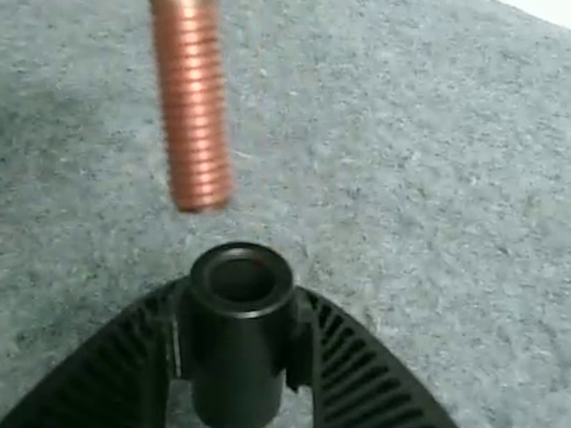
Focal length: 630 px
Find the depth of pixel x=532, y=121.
about 0.326 m

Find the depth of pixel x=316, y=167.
about 0.277 m

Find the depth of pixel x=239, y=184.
about 0.263 m

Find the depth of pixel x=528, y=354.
about 0.227 m

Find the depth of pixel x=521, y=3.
about 0.409 m

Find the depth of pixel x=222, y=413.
about 0.126 m

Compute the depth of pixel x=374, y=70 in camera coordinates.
about 0.337 m

